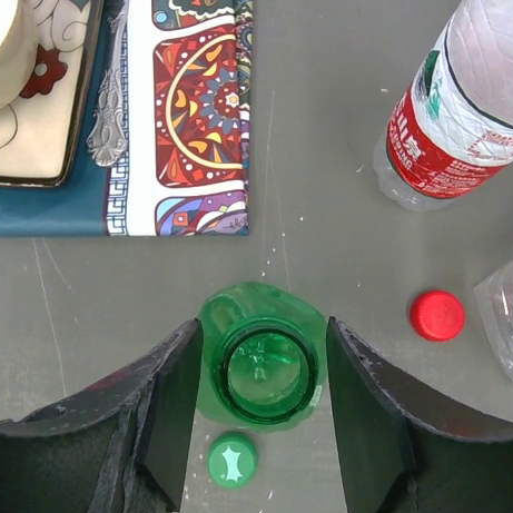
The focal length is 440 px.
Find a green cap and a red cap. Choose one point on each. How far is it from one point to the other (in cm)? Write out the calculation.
Green cap: pixel (232, 462), depth ≈ 24.9 cm
Red cap: pixel (438, 315), depth ≈ 26.8 cm
Gap across the image ≈ 15.0 cm
Depth gap = 26.8 - 24.9 = 1.9 cm
Total distance = sqrt(gap across the image^2 + depth gap^2) = sqrt(15.0^2 + 1.9^2) = 15.1 cm
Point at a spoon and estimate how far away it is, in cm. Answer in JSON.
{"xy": [108, 110], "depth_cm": 28.6}
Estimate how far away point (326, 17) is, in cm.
30.8
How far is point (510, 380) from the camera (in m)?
0.27
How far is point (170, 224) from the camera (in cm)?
27.1
